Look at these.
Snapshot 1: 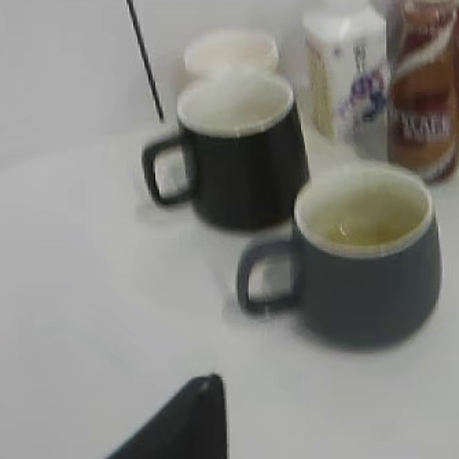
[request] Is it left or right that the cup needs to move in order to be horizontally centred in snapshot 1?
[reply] left
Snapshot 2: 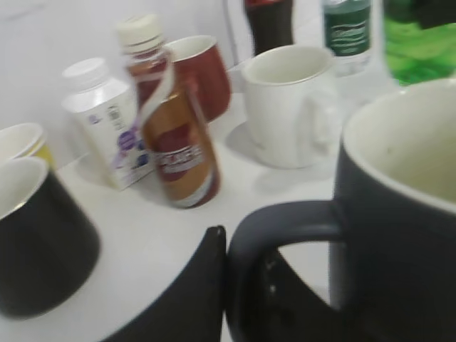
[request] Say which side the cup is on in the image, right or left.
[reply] left
